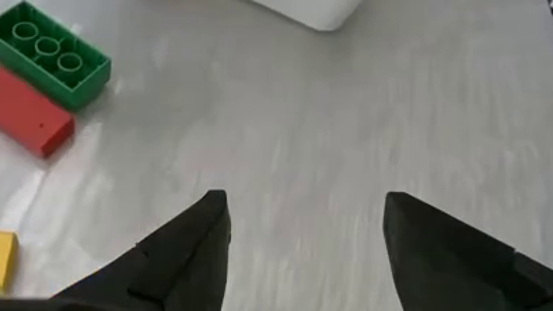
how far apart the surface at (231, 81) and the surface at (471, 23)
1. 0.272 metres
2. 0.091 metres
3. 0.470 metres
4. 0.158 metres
1
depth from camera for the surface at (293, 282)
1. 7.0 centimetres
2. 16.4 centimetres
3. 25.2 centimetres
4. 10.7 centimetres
3
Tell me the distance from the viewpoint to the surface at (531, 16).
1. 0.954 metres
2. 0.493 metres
2
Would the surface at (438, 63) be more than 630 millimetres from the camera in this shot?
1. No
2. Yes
1
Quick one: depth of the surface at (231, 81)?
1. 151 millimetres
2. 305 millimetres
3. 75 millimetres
2
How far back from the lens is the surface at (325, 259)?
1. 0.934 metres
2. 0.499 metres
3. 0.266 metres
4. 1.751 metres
3
